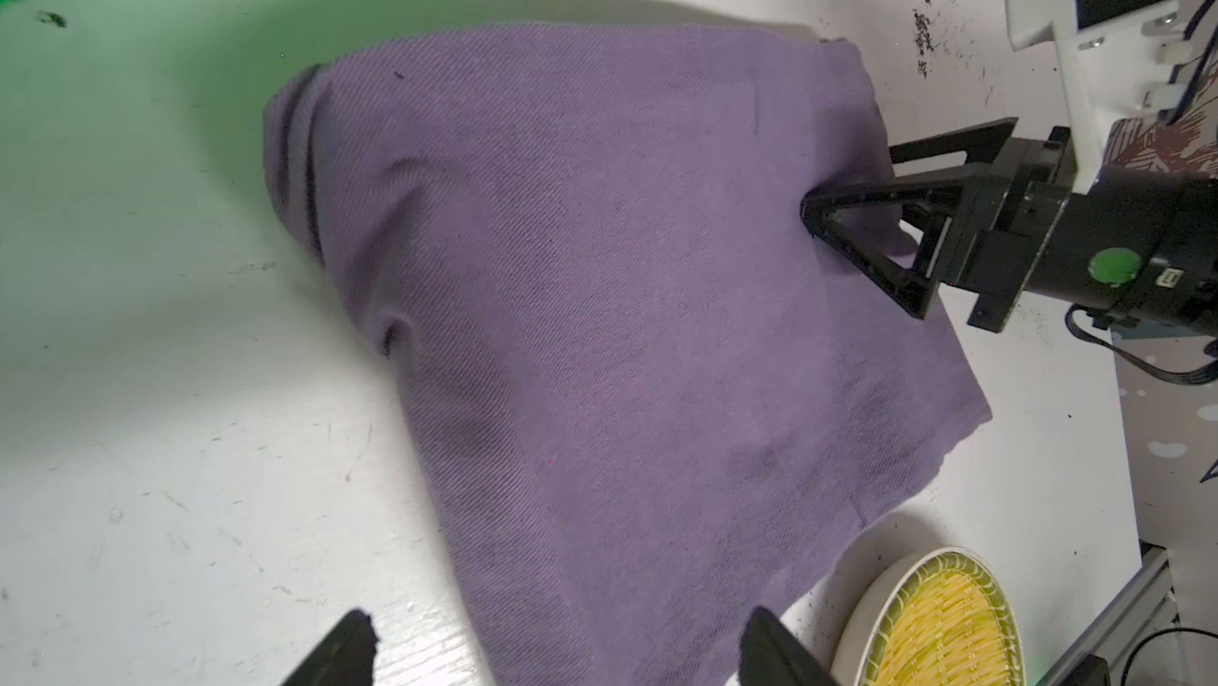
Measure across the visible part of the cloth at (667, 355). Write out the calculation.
True span: about 27.0 cm
Edge pixels: (518, 24), (783, 612)
Apparent span = sqrt((783 - 518)^2 + (612 - 24)^2) = 645 px
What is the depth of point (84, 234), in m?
0.153
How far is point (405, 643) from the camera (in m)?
0.189
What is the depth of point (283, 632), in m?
0.172
